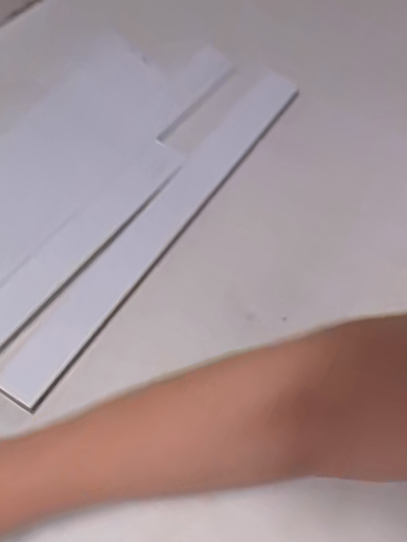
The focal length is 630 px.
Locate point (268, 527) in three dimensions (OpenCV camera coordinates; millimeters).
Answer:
(48, 186, 437)

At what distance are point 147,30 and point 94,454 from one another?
2.869 ft

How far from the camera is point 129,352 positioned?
1.691 ft

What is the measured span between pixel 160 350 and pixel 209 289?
0.211 ft

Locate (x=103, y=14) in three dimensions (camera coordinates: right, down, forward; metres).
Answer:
(-0.161, -0.400, 1.063)

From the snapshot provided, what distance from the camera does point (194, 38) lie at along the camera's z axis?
1.01 m

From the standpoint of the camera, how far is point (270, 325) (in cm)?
54.3

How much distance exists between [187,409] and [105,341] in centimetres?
21.5

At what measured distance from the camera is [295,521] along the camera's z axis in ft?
1.44

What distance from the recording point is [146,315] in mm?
510

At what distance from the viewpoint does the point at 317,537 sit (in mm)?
434

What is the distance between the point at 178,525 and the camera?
43.7 centimetres

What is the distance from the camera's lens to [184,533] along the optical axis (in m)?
0.43

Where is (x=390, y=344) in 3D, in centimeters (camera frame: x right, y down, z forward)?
(8.2, 3.3, 28.0)

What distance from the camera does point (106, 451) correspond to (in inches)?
12.55

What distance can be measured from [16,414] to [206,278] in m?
0.19
